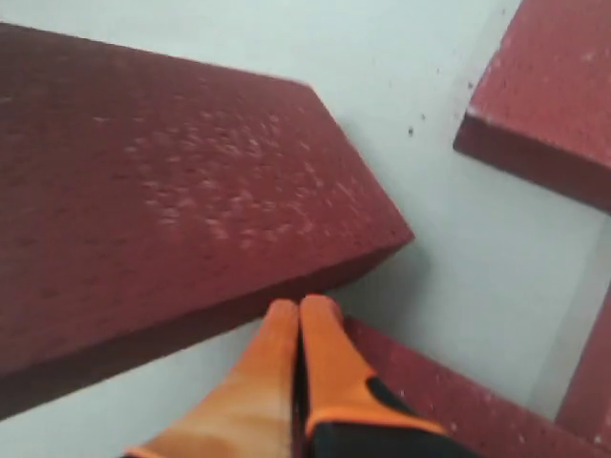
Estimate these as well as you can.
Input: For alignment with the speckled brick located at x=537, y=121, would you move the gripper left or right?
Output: Right
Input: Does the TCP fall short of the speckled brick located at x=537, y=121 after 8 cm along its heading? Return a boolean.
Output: True
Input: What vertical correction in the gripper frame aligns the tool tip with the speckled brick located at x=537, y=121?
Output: Up by 3.0 cm
